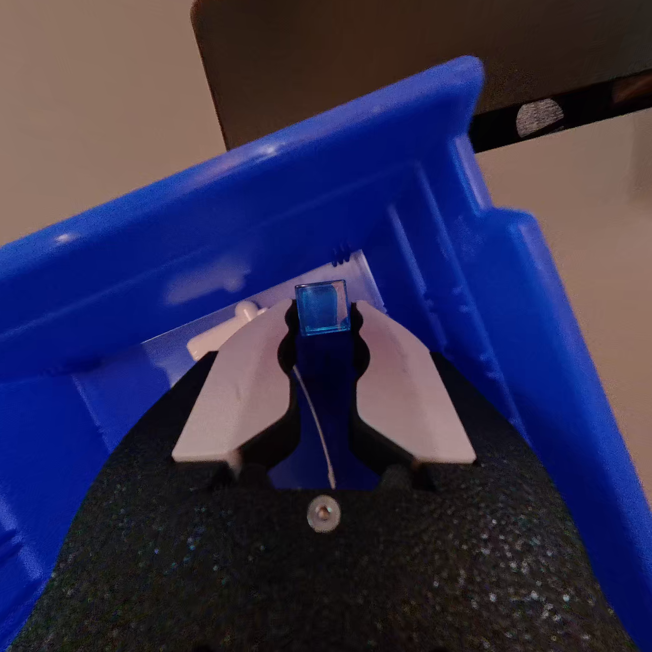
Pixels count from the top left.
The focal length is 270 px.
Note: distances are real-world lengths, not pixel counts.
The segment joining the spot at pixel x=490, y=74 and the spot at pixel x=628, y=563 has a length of 9 inches.
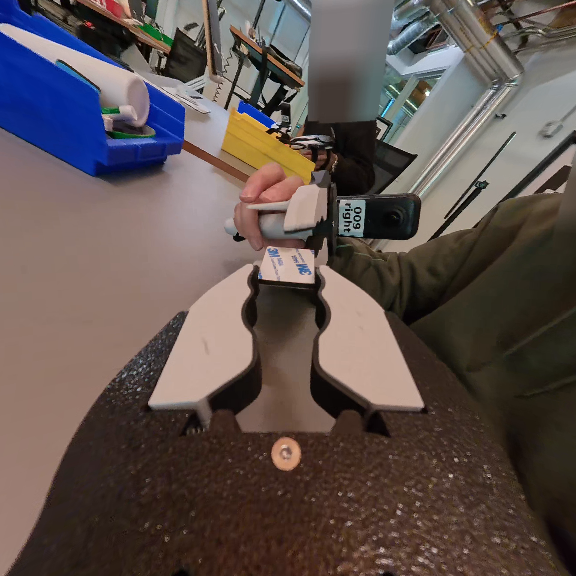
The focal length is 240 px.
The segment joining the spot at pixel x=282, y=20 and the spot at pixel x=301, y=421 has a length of 277 inches.
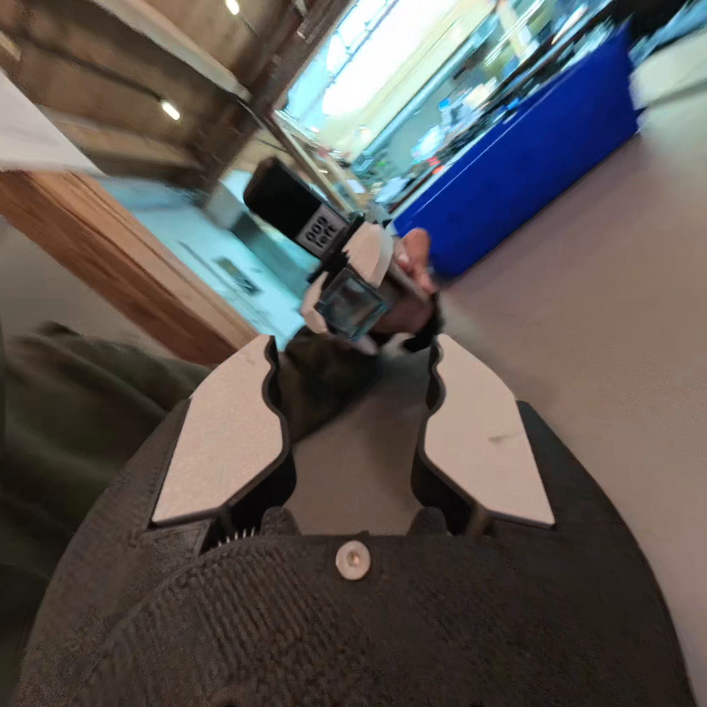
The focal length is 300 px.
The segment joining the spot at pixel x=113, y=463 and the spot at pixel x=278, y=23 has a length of 224 inches.
